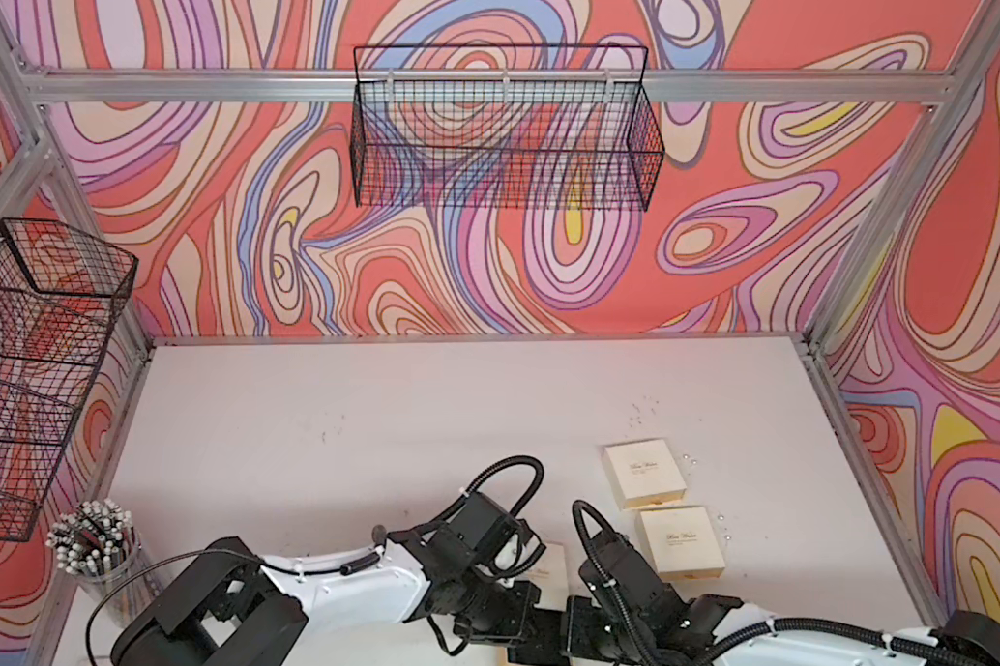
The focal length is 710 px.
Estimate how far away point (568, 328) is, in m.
1.255
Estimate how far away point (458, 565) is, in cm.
72.1
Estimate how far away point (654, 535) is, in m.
0.951
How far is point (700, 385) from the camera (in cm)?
117.2
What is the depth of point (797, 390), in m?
1.178
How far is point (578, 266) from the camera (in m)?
1.156
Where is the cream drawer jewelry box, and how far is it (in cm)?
(645, 472), 101.6 cm
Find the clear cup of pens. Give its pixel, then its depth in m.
(100, 543), 0.775 m
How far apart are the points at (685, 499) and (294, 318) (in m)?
0.701
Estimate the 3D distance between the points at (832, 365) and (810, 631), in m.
0.816
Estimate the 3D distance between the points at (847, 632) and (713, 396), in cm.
64.7
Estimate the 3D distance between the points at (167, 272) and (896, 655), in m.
1.082
